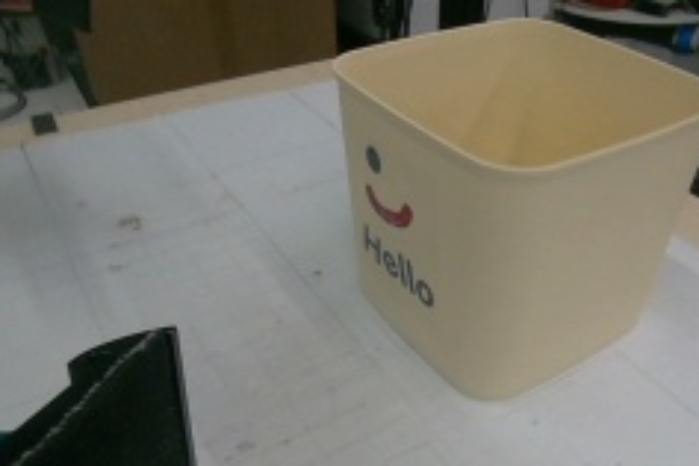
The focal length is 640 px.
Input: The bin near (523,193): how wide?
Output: Around 18.3 cm across.
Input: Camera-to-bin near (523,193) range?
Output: The camera is 25.4 cm from the bin near (523,193).
